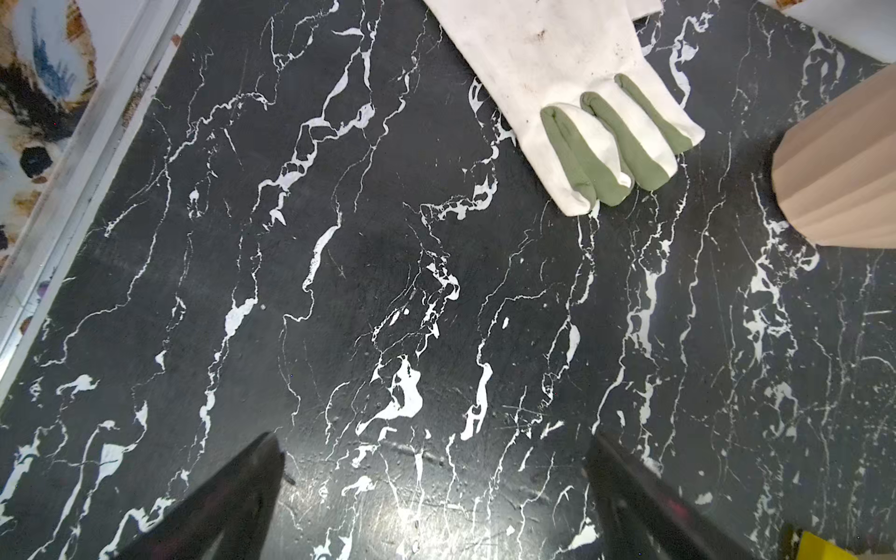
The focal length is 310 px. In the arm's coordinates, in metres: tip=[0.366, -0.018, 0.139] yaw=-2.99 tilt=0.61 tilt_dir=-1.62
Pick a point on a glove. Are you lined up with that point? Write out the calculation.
Glove: pixel (581, 97)
Where the gripper would land if lowered straight down: (413, 375)
Offset right in the picture ~ 0.132 m
Offset up in the picture ~ 0.201 m
Picture right, in the arm's axes = (cos(yaw), sin(yaw)) = (cos(-2.99), sin(-2.99)) = (-0.989, -0.151)
Picture up, in the arm's axes = (-sin(yaw), cos(yaw)) = (0.151, -0.989)
Move = offset right * picture right + offset up * picture up = 0.132 * (-0.989, -0.151) + 0.201 * (0.151, -0.989) = (-0.100, -0.219) m
Target = tip + move = (0.366, -0.018) + (-0.100, -0.219) = (0.266, -0.237) m
Length of the move = sqrt((-0.100)**2 + (-0.219)**2) = 0.241 m
Lined up (within 0.02 m)? 0.241 >= 0.02, so no
